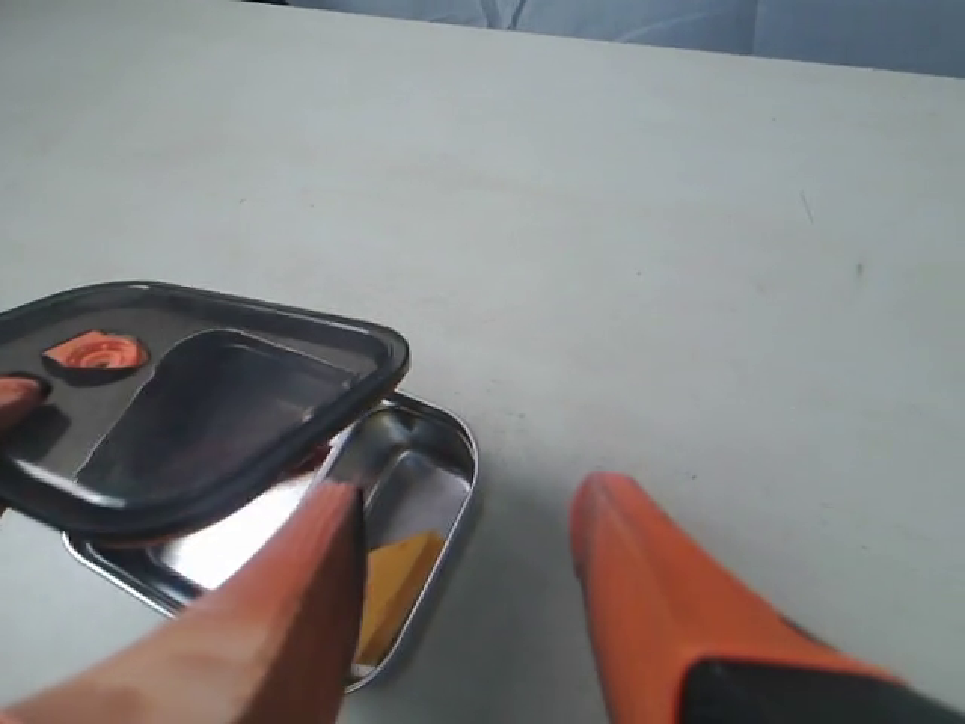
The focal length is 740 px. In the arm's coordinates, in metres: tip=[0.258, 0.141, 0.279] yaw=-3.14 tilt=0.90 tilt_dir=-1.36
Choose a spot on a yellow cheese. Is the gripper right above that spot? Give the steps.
Yellow cheese: pixel (395, 576)
Where the gripper would land: (610, 685)
Offset right in the image ≈ -0.104 m
Offset up in the image ≈ 0.048 m
Image right, in the arm's axes = (cos(yaw), sin(yaw)) = (cos(-3.14), sin(-3.14)) = (-1.000, -0.002)
Image up, in the arm's axes = (-sin(yaw), cos(yaw)) = (0.002, -1.000)
Move = offset right × image right + offset up × image up = -0.104 × (-1.000, -0.002) + 0.048 × (0.002, -1.000) = (0.104, -0.048) m
New position = tip + move = (0.258, 0.141) + (0.104, -0.048) = (0.362, 0.093) m
Distance to move = √(0.104² + (-0.048)²) = 0.115 m
Lined up (within 0.02 m)? 0.115 ≥ 0.02, so no
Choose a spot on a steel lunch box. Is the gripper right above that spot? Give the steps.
Steel lunch box: pixel (451, 459)
Where the gripper would land: (610, 685)
Offset right in the image ≈ -0.083 m
Offset up in the image ≈ 0.119 m
Image right, in the arm's axes = (cos(yaw), sin(yaw)) = (cos(-3.14), sin(-3.14)) = (-1.000, -0.002)
Image up, in the arm's axes = (-sin(yaw), cos(yaw)) = (0.002, -1.000)
Move = offset right × image right + offset up × image up = -0.083 × (-1.000, -0.002) + 0.119 × (0.002, -1.000) = (0.083, -0.119) m
New position = tip + move = (0.258, 0.141) + (0.083, -0.119) = (0.341, 0.022) m
Distance to move = √(0.083² + (-0.119)²) = 0.145 m
Lined up (within 0.02 m)? 0.145 ≥ 0.02, so no
